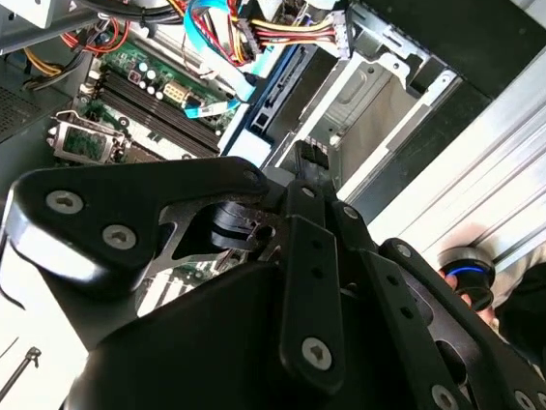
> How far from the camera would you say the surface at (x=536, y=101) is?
The surface at (x=536, y=101) sits about 347 millimeters away.
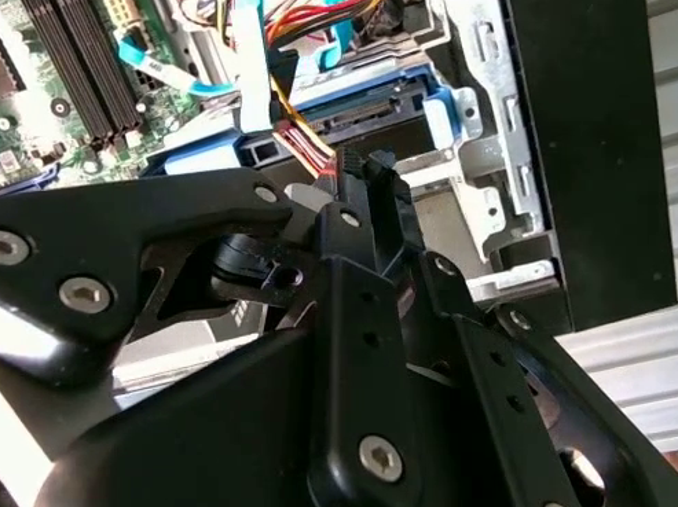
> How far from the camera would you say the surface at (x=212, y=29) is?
The surface at (x=212, y=29) sits about 306 millimeters away.
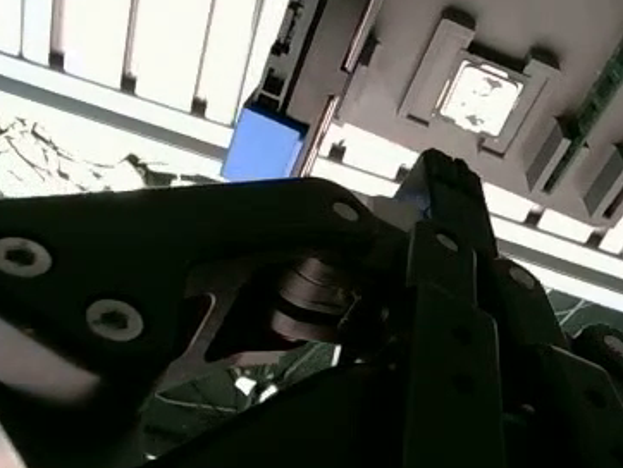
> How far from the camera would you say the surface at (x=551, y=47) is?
The surface at (x=551, y=47) sits about 324 millimeters away.
